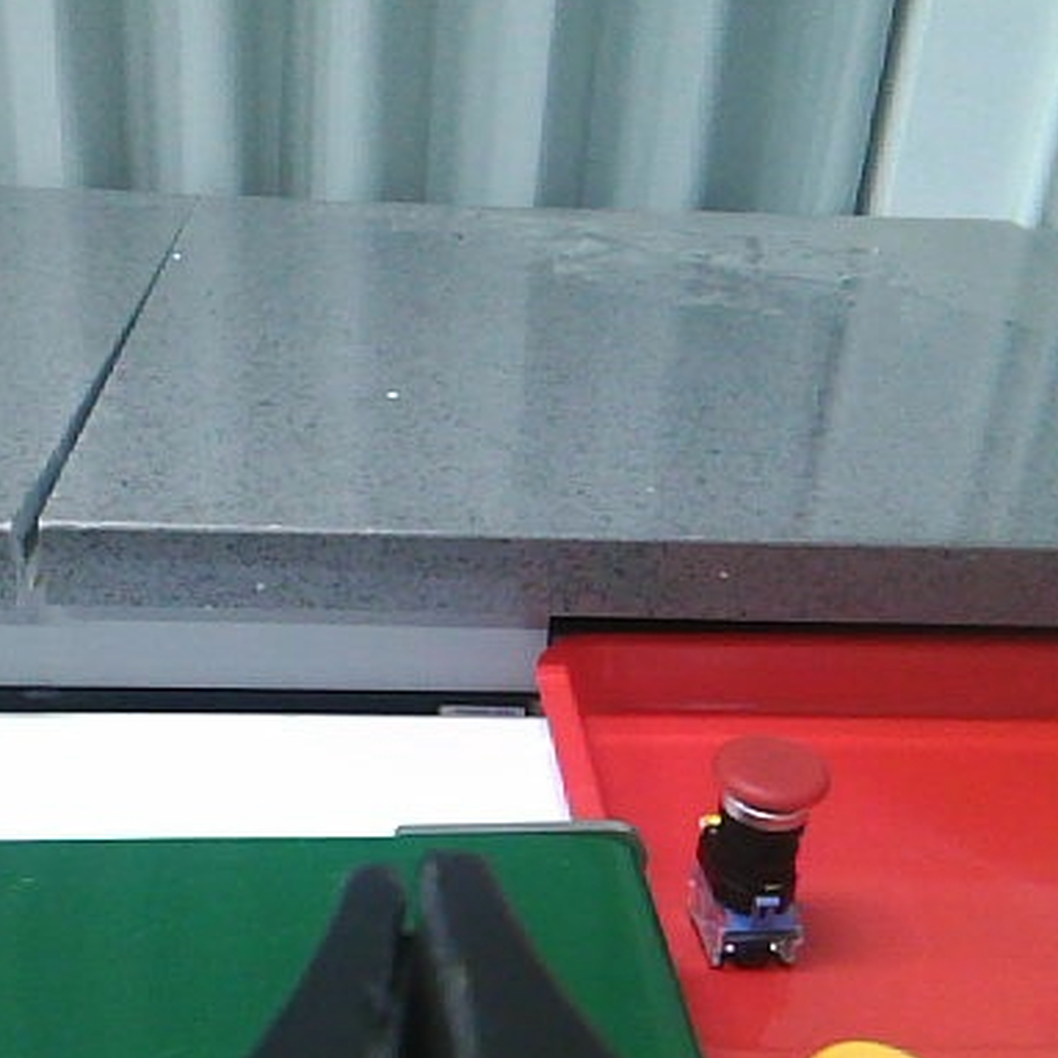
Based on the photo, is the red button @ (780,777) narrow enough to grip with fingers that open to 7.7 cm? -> Yep
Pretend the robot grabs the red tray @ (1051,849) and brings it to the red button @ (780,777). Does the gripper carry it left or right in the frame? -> Left
